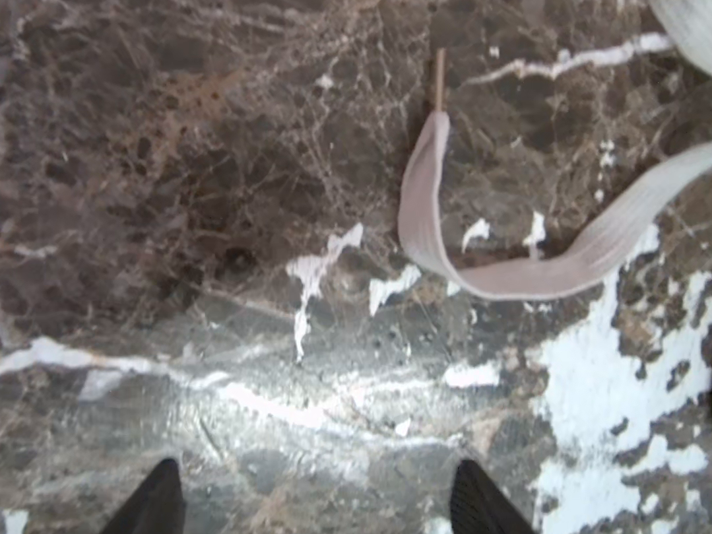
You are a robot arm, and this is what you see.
The depth of the point at column 231, row 353 is 140 mm.
The point at column 340, row 183 sits 138 mm from the camera.
The distance between the lens and the point at column 288, row 252 is 138 mm.
The point at column 119, row 483 is at a depth of 138 mm.
The actual distance between the point at column 478, row 127 and the point at column 340, row 183 is close to 50 mm.
Comparing the point at column 478, row 127 and the point at column 691, row 150, the smaller distance from the camera belongs to the point at column 478, row 127.
